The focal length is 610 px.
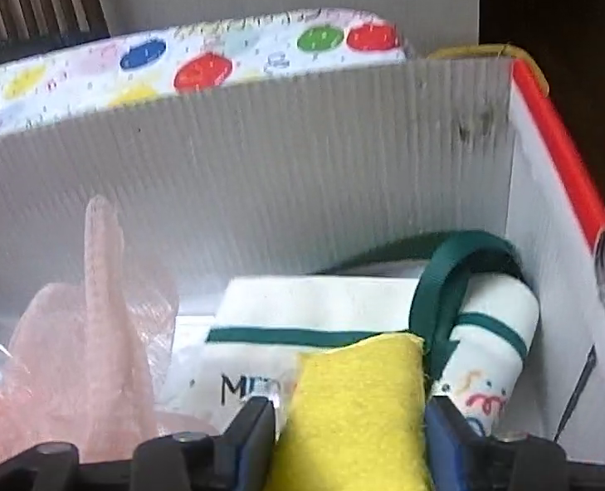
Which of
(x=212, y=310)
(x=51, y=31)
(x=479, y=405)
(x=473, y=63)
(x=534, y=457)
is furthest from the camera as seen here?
(x=51, y=31)

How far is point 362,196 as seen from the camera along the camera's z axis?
24.7 centimetres

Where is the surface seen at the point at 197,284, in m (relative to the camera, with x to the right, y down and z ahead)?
(-0.048, 0.018, 0.282)

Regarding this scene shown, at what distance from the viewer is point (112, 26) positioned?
1174 mm

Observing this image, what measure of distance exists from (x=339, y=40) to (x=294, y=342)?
28.5 cm

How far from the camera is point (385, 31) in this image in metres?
0.437

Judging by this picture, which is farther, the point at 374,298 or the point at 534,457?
the point at 374,298

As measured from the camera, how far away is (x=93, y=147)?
0.752ft

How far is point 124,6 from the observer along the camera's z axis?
114.7cm

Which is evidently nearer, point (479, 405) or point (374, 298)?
point (479, 405)

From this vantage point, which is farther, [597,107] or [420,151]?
[597,107]

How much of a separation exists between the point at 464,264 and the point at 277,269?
9.7cm

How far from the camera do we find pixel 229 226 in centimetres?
25.8

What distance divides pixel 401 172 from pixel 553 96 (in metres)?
1.508

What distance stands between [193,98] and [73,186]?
0.065m

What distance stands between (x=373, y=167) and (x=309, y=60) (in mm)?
213

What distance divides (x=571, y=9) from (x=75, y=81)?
1.918 meters

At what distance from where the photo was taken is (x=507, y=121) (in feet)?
0.721

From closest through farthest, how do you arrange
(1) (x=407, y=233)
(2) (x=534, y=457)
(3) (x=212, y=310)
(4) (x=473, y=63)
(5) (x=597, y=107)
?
(2) (x=534, y=457) → (4) (x=473, y=63) → (1) (x=407, y=233) → (3) (x=212, y=310) → (5) (x=597, y=107)

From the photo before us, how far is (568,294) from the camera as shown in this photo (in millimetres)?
172

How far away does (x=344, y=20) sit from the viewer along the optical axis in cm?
45.6

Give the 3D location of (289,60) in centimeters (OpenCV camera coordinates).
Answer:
(-1.1, -13.2, 42.7)

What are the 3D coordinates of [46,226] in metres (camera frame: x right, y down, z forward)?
(-0.112, -0.009, 0.255)
